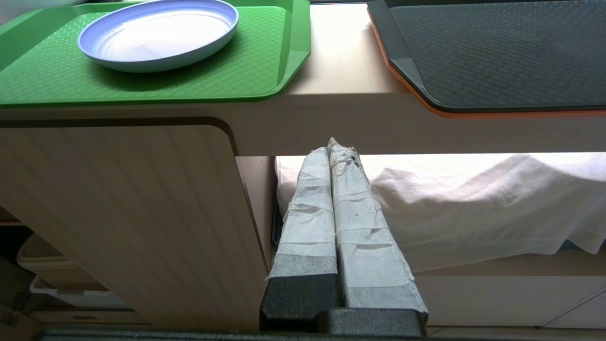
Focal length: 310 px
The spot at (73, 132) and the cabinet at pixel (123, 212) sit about 17.5 cm from each other.
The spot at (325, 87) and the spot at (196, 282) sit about 57.1 cm from each other.
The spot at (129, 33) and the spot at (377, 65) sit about 34.1 cm from each other.
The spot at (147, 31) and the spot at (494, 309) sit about 102.6 cm from each other.
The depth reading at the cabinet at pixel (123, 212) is 49.1 cm.
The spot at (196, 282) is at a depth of 69.3 cm.
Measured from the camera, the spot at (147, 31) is 42.2 cm away.
